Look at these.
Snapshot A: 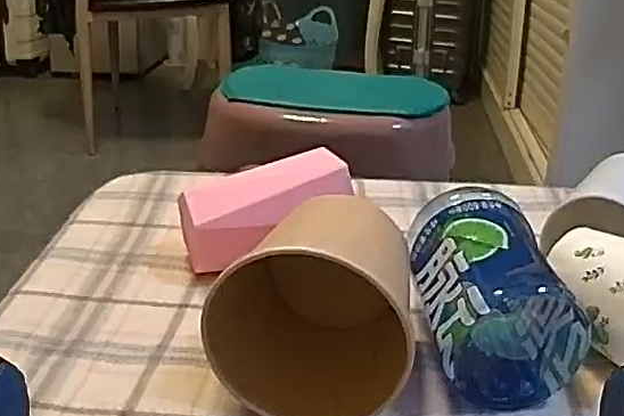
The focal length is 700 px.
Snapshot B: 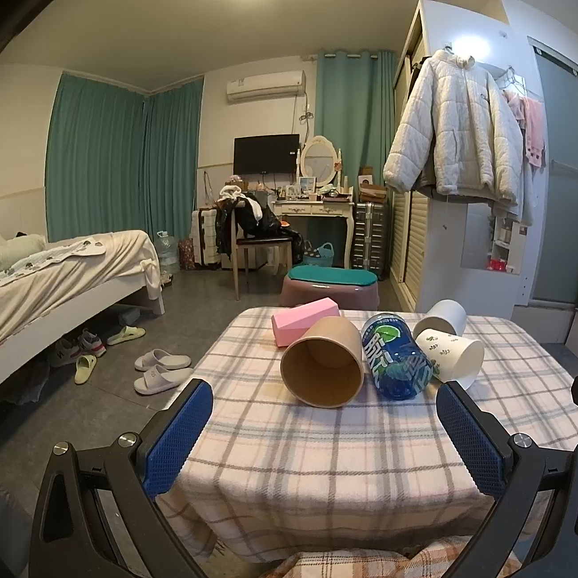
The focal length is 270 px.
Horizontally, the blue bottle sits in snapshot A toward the right.
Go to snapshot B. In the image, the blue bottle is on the right.
